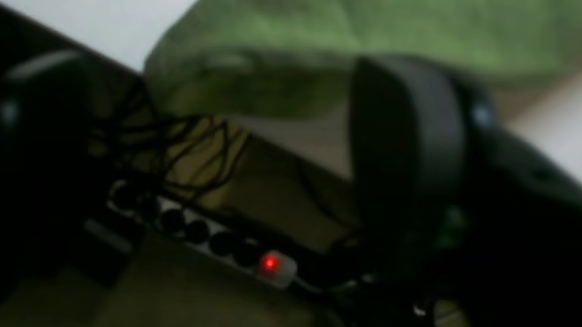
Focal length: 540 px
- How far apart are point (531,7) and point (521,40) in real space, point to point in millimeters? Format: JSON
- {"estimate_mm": 10}
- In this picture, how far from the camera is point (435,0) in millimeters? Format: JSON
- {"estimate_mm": 163}
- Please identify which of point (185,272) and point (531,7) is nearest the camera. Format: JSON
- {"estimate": "point (531,7)"}
